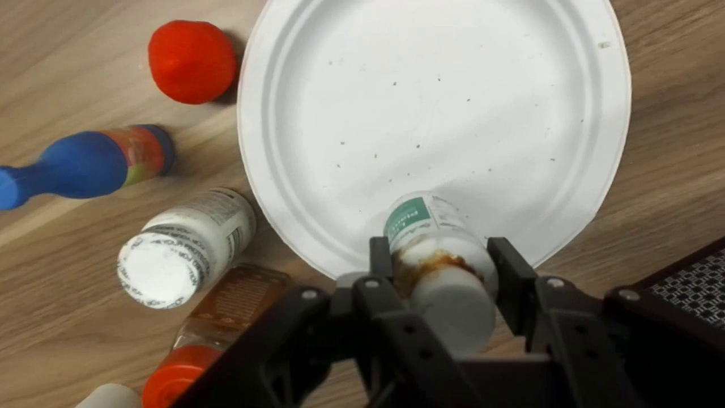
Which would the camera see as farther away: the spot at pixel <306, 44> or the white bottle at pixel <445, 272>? spot at pixel <306, 44>
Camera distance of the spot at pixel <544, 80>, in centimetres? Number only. 24.2
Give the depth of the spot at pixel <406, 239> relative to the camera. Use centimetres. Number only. 16.5
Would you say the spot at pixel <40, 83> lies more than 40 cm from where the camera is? no
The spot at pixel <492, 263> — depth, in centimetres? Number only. 15.5
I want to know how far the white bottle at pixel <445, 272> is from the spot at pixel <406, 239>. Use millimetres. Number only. 26
